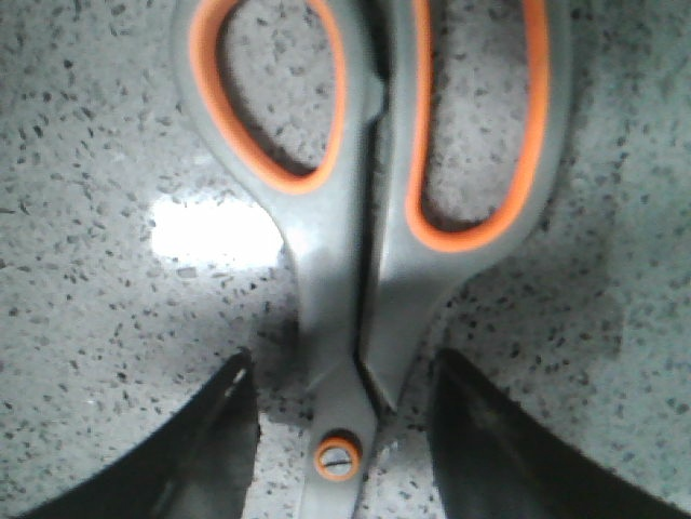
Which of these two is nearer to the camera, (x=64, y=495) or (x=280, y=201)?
(x=64, y=495)

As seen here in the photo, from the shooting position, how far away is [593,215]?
11.5 cm

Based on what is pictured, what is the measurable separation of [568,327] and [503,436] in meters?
0.050

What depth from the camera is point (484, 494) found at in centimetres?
8.4

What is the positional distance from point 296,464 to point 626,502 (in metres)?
0.090

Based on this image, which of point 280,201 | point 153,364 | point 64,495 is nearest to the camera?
point 64,495

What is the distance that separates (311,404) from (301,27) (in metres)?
0.087

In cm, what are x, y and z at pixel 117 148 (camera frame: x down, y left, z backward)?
(-2.3, 5.4, -12.4)

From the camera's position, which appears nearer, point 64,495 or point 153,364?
point 64,495

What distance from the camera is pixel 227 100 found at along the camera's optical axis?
0.375 feet

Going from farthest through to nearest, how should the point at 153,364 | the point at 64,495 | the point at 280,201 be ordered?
the point at 153,364 > the point at 280,201 > the point at 64,495

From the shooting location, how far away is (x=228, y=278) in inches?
5.02

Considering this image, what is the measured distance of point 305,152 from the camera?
119 mm

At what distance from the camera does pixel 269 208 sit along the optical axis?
4.46 inches

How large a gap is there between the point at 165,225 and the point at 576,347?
0.327 feet

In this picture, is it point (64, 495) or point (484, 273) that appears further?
point (484, 273)

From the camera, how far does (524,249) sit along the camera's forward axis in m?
0.118

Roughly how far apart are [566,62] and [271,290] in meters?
0.080

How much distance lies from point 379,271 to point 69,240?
7.6 cm

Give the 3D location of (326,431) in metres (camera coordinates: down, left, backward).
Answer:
(0.044, 0.005, -0.126)

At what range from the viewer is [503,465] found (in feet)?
0.242

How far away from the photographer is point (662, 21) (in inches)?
4.19

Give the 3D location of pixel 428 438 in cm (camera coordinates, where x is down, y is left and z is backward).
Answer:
(4.6, -1.9, -12.7)
